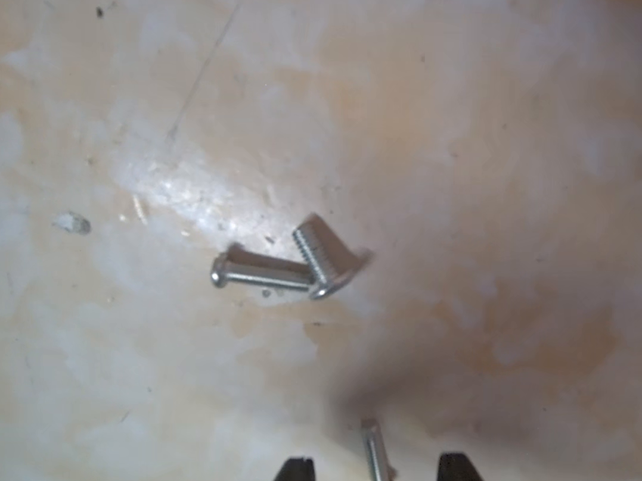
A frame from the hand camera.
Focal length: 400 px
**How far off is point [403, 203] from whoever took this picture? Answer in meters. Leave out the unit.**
0.089

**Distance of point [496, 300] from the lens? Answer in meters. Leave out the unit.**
0.091

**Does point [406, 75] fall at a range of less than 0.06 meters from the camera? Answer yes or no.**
no

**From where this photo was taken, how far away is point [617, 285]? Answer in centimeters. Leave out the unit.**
8.5

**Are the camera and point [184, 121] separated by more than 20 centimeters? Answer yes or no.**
no

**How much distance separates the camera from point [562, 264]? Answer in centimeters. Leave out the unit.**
8.6

